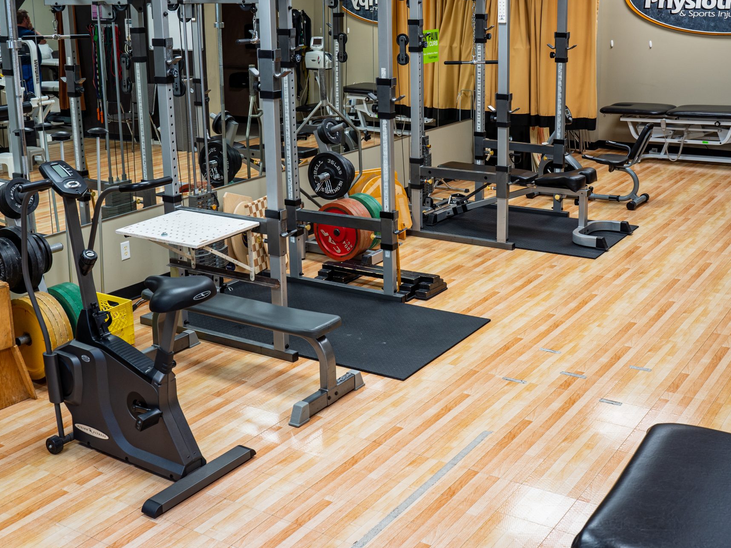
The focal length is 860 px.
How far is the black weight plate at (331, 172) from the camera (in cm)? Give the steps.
Edge pixels: (331, 151), (331, 199)
True size ≈ 30.0 cm
Apparent size = 199 − 151 = 48 px
Distance from the camera = focal length × true size / apparent size = 860 × 30.0 / 48 = 537.5 cm
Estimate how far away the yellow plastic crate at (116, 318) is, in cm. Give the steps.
Edge pixels: (97, 292), (132, 345)
True size ≈ 30.7 cm
Apparent size = √((132 − 97)² + (345 − 292)²) = 64 px
Distance from the camera = focal length × true size / apparent size = 860 × 30.7 / 64 = 412.5 cm
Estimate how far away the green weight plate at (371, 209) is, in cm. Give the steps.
Edge pixels: (351, 194), (379, 242)
True size ≈ 35.8 cm
Apparent size = √((379 − 351)² + (242 − 194)²) = 56 px
Distance from the camera = focal length × true size / apparent size = 860 × 35.8 / 56 = 549.8 cm
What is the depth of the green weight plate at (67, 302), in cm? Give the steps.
Edge pixels: (48, 288), (74, 331)
True size ≈ 24.0 cm
Apparent size = √((74 − 48)² + (331 − 288)²) = 50 px
Distance from the camera = focal length × true size / apparent size = 860 × 24.0 / 50 = 412.8 cm
